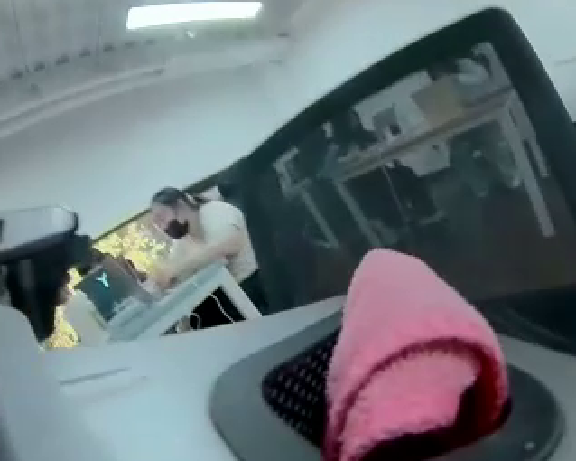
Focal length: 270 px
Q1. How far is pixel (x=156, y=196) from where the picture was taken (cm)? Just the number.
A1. 131.7

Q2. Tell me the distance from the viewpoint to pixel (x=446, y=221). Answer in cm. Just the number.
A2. 27.3

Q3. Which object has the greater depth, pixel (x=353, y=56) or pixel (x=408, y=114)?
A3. pixel (x=353, y=56)

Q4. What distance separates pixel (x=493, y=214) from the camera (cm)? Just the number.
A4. 23.1

